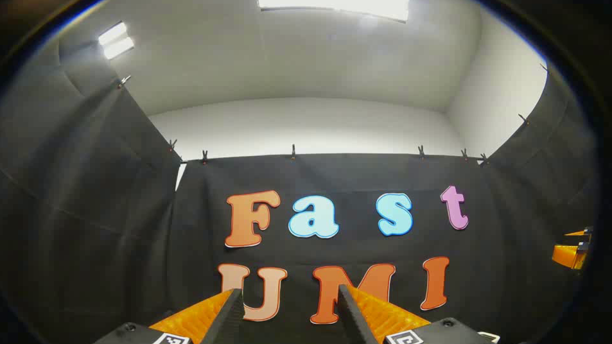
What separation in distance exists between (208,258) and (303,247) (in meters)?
0.402

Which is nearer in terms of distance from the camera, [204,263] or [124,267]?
[124,267]

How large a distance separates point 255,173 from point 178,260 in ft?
1.899

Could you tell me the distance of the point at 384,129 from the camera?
6.311 ft

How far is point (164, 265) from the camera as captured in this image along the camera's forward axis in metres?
0.641

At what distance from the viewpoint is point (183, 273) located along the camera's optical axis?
0.646 metres

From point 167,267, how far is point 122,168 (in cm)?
51.7

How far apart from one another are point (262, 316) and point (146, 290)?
0.481m

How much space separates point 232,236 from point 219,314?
0.743 meters

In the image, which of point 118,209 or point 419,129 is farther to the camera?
point 419,129

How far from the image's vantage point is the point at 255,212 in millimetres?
814

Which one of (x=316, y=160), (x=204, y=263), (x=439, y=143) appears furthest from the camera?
(x=439, y=143)

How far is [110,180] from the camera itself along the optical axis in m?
0.466

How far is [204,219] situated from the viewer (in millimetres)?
800

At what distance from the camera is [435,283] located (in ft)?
1.983

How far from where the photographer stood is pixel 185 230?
754mm

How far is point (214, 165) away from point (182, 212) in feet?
1.052

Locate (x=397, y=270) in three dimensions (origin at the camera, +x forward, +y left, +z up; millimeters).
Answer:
(658, -369, -419)

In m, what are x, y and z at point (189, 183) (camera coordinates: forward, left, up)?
(0.896, 0.575, -0.055)

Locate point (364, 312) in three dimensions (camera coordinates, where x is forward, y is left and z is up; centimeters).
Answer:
(9.1, -3.8, -9.3)

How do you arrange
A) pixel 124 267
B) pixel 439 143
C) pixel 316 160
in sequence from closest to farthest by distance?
pixel 124 267
pixel 316 160
pixel 439 143

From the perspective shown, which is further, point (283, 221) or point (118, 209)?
point (283, 221)

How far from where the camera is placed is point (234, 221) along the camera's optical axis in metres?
0.791
